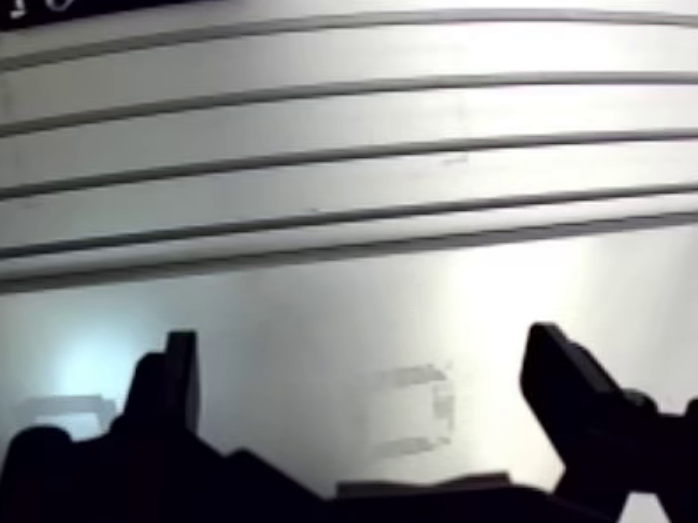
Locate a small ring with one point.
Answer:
[60,0]

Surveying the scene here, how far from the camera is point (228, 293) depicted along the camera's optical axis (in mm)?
526

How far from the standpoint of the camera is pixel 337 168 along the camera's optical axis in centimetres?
50.9

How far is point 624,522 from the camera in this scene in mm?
724

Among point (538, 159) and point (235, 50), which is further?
point (538, 159)

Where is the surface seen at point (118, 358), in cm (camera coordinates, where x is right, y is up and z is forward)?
(-18.9, -8.1, 53.4)

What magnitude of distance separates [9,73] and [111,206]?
130mm

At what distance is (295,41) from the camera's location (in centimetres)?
46.5

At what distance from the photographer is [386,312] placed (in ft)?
1.825

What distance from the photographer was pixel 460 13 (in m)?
0.480

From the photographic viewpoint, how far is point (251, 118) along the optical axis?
483 mm

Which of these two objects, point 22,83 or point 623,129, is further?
point 623,129

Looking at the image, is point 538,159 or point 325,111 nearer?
point 325,111

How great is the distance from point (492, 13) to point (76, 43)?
309 mm

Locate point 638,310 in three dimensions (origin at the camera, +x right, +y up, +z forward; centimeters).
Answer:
(27.6, -4.5, 59.8)

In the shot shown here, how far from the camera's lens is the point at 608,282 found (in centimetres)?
58.0

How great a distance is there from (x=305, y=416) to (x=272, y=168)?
22.4 centimetres
